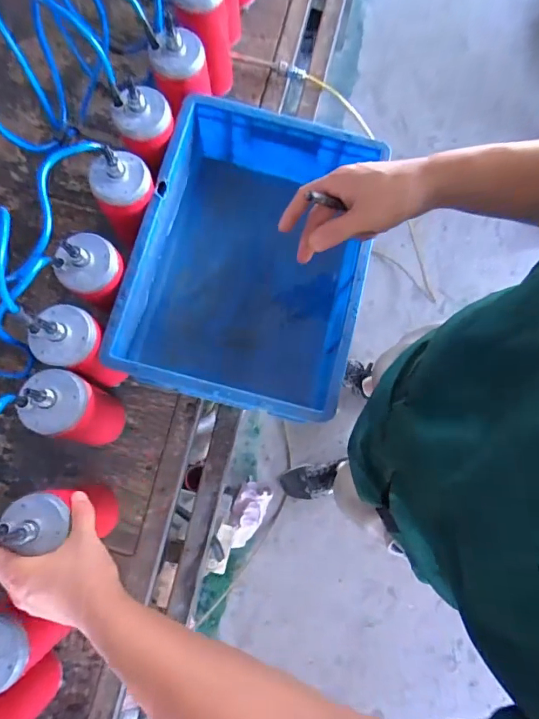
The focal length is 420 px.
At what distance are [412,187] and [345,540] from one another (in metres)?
1.23

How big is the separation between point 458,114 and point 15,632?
198.6 centimetres

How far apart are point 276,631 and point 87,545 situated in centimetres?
107.1

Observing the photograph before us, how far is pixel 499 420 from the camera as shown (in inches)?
10.84

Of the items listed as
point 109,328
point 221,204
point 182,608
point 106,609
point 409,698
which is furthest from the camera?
point 409,698

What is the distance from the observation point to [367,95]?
160.0 cm

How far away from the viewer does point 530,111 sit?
1600mm

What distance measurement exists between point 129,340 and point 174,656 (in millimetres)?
354

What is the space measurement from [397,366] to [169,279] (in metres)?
0.35

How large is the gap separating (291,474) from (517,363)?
1.10 m

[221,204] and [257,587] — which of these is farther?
[257,587]

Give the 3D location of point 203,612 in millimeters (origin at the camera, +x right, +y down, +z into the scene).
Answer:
(-196, 749, 1250)

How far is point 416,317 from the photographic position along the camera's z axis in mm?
1504

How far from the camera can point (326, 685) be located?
122.4cm

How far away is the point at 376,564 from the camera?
1357mm

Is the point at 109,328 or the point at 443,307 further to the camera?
the point at 443,307

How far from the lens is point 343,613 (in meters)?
1.32

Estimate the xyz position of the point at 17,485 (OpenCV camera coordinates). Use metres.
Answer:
(-0.370, 0.184, 0.619)

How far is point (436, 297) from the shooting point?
151.5 cm

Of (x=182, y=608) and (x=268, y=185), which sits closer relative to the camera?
(x=182, y=608)

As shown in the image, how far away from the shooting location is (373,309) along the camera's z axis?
4.834 feet

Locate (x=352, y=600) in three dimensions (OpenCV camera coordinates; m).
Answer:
(0.264, 0.761, 1.333)

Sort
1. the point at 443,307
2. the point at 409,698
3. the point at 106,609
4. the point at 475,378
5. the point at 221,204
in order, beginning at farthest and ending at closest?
the point at 443,307, the point at 409,698, the point at 221,204, the point at 106,609, the point at 475,378
